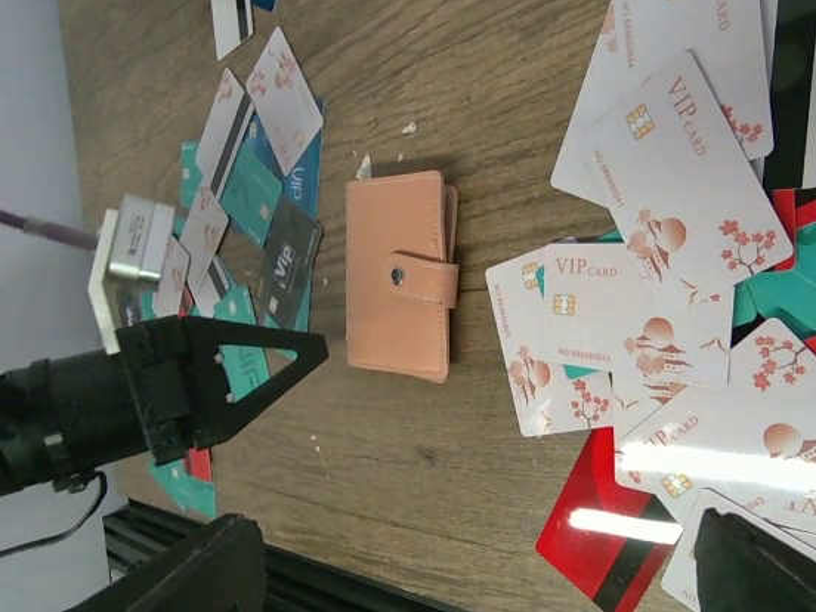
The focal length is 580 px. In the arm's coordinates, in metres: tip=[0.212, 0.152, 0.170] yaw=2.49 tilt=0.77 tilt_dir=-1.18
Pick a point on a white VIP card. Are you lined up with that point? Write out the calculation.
White VIP card: at (773, 439)
Going straight down, the gripper lands at: (747, 409)
Error right in the image ≈ 0.009 m
Error up in the image ≈ -0.010 m
Image right, in the arm's axes = (cos(yaw), sin(yaw)) = (cos(2.49), sin(2.49)) = (-0.795, 0.606)
Image up, in the arm's axes = (-sin(yaw), cos(yaw)) = (-0.606, -0.795)
Move = error right * image right + error up * image up = 0.009 * (-0.795, 0.606) + (-0.010) * (-0.606, -0.795) = (-0.001, 0.013) m
New position = tip + move = (0.212, 0.152) + (-0.001, 0.013) = (0.211, 0.165) m
Distance to move = sqrt((-0.001)^2 + 0.013^2) = 0.013 m
Lined up (within 0.02 m)? 0.013 < 0.02, so yes
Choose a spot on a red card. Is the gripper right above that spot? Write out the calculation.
Red card: at (612, 568)
Going straight down, the gripper lands at: (747, 409)
Error right in the image ≈ -0.056 m
Error up in the image ≈ -0.082 m
Image right, in the arm's axes = (cos(yaw), sin(yaw)) = (cos(2.49), sin(2.49)) = (-0.795, 0.606)
Image up, in the arm's axes = (-sin(yaw), cos(yaw)) = (-0.606, -0.795)
Move = error right * image right + error up * image up = -0.056 * (-0.795, 0.606) + (-0.082) * (-0.606, -0.795) = (0.094, 0.031) m
New position = tip + move = (0.212, 0.152) + (0.094, 0.031) = (0.306, 0.183) m
Distance to move = sqrt(0.094^2 + 0.031^2) = 0.099 m
Lined up (within 0.02 m)? 0.099 >= 0.02, so no
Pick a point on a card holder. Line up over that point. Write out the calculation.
Card holder: at (402, 274)
Going straight down, the gripper lands at: (747, 409)
Error right in the image ≈ -0.166 m
Error up in the image ≈ 0.052 m
Image right, in the arm's axes = (cos(yaw), sin(yaw)) = (cos(2.49), sin(2.49)) = (-0.795, 0.606)
Image up, in the arm's axes = (-sin(yaw), cos(yaw)) = (-0.606, -0.795)
Move = error right * image right + error up * image up = -0.166 * (-0.795, 0.606) + 0.052 * (-0.606, -0.795) = (0.100, -0.142) m
New position = tip + move = (0.212, 0.152) + (0.100, -0.142) = (0.312, 0.010) m
Distance to move = sqrt(0.100^2 + (-0.142)^2) = 0.174 m
Lined up before moving (within 0.02 m)? 0.174 >= 0.02, so no
